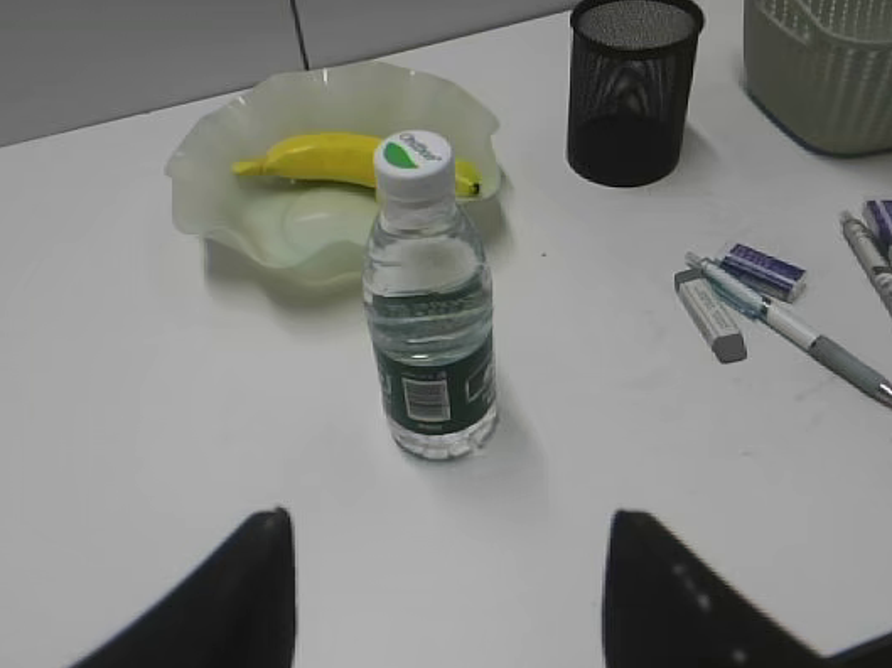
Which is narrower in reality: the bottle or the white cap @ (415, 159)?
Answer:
the white cap
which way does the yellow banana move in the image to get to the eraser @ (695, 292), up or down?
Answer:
down
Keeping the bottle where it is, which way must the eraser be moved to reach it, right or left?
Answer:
left
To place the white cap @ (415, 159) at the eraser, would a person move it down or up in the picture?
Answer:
down
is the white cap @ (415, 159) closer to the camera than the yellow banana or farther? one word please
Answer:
closer
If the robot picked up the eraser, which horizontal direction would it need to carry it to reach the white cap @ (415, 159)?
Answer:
left
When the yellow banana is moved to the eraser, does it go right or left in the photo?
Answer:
right
